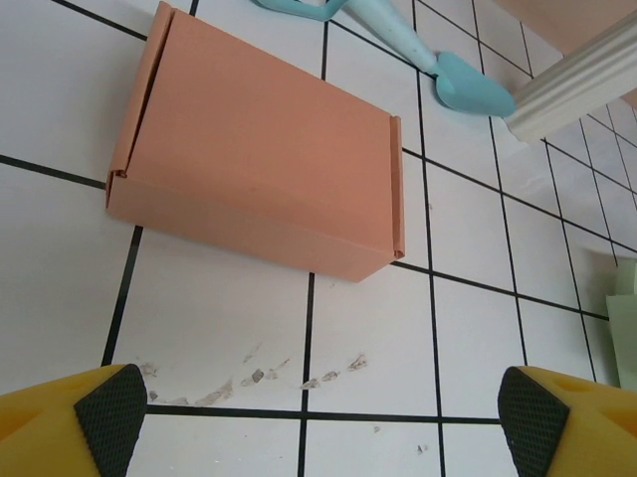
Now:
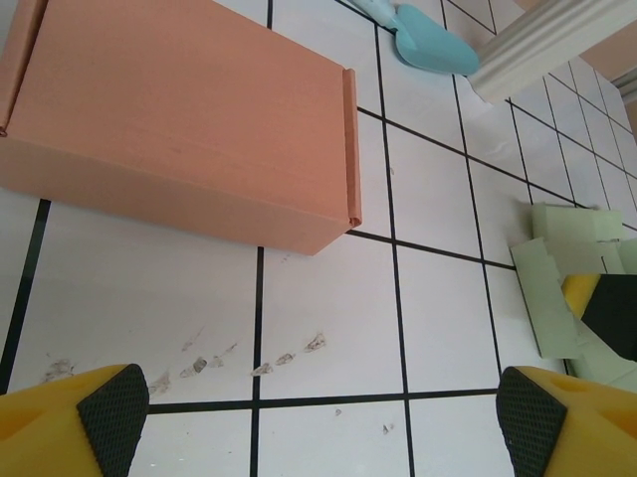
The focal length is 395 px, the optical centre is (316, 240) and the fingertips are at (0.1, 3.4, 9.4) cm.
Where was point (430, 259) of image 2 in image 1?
[465, 290]
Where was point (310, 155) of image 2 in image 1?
[360, 193]
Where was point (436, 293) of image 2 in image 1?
[470, 324]
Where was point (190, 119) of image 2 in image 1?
[263, 162]
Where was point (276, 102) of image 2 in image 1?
[333, 147]
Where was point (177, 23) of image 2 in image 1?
[255, 81]
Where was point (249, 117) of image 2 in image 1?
[310, 160]
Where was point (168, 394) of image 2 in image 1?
[230, 399]
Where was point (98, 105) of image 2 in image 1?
[193, 151]
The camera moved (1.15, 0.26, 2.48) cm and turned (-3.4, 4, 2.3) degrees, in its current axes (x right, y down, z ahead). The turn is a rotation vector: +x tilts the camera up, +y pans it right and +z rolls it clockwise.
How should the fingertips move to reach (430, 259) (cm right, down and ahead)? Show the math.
Same point in image 1: (465, 290)
Lens distortion: small
With the camera's turn undone = (465, 290) rotated by (3.4, -4, -2.3) degrees = (435, 260)
Shift in x = 435 - 430 = 5 px, too small to triangulate
Depth ≈ 28.8 cm
Right of the camera = (x - centre x) · depth / focal length = (430 - 316) · 28.8 / 395 = 8.3 cm
Down from the camera = (y - centre y) · depth / focal length = (259 - 240) · 28.8 / 395 = 1.4 cm
Offset = (right, down, depth) - fingertips = (8.3, 1.4, 28.8) - (0.1, 3.4, 9.4) = (8.2, -2.0, 19.4) cm
Between the fingers? no
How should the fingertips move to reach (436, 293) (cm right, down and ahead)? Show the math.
Same point in image 1: (470, 324)
Lens distortion: small
With the camera's turn undone = (470, 324) rotated by (3.4, -4, -2.3) degrees = (440, 293)
Shift in x = 440 - 436 = 4 px, too small to triangulate
Depth ≈ 28.1 cm
Right of the camera = (x - centre x) · depth / focal length = (436 - 316) · 28.1 / 395 = 8.5 cm
Down from the camera = (y - centre y) · depth / focal length = (293 - 240) · 28.1 / 395 = 3.8 cm
Offset = (right, down, depth) - fingertips = (8.5, 3.8, 28.1) - (0.1, 3.4, 9.4) = (8.4, 0.4, 18.7) cm
Between the fingers? no
